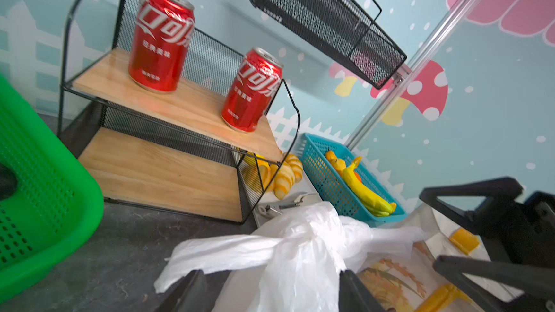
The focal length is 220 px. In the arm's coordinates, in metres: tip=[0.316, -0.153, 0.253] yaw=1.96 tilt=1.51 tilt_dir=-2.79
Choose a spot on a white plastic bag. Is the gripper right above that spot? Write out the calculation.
White plastic bag: at (291, 291)
Going straight down, the gripper lands: below the picture
Gap right in the picture ≈ 0.057 m
Gap up in the picture ≈ 0.044 m
Picture right, in the arm's axes = (cos(yaw), sin(yaw)) = (cos(1.96), sin(1.96)) = (-0.379, 0.925)
Picture up, in the arm's axes = (-sin(yaw), cos(yaw)) = (-0.925, -0.379)
Move = gap right × picture right + gap up × picture up = 0.057 × (-0.379, 0.925) + 0.044 × (-0.925, -0.379) = (-0.062, 0.036) m
Target = tip + move = (0.316, -0.153) + (-0.062, 0.036) = (0.254, -0.117) m
Length of the move = √((-0.062)² + 0.036²) = 0.072 m
Lined up (within 0.02 m)? 0.072 ≥ 0.02, so no
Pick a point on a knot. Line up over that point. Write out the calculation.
Knot: at (295, 240)
Going straight down, the gripper lands: below the picture
Gap right in the picture ≈ 0.056 m
Gap up in the picture ≈ 0.079 m
Picture right, in the arm's axes = (cos(yaw), sin(yaw)) = (cos(1.96), sin(1.96)) = (-0.379, 0.925)
Picture up, in the arm's axes = (-sin(yaw), cos(yaw)) = (-0.925, -0.379)
Move = gap right × picture right + gap up × picture up = 0.056 × (-0.379, 0.925) + 0.079 × (-0.925, -0.379) = (-0.094, 0.022) m
Target = tip + move = (0.316, -0.153) + (-0.094, 0.022) = (0.222, -0.131) m
Length of the move = √((-0.094)² + 0.022²) = 0.097 m
Lined up to begin with (within 0.02 m)? 0.097 ≥ 0.02, so no
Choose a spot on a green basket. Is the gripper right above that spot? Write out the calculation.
Green basket: at (25, 207)
Going straight down, the gripper lands: below the picture
Gap right in the picture ≈ -0.217 m
Gap up in the picture ≈ 0.151 m
Picture right, in the arm's axes = (cos(yaw), sin(yaw)) = (cos(1.96), sin(1.96)) = (-0.379, 0.925)
Picture up, in the arm's axes = (-sin(yaw), cos(yaw)) = (-0.925, -0.379)
Move = gap right × picture right + gap up × picture up = -0.217 × (-0.379, 0.925) + 0.151 × (-0.925, -0.379) = (-0.057, -0.258) m
Target = tip + move = (0.316, -0.153) + (-0.057, -0.258) = (0.259, -0.411) m
Length of the move = √((-0.057)² + (-0.258)²) = 0.264 m
Lined up (within 0.02 m)? 0.264 ≥ 0.02, so no
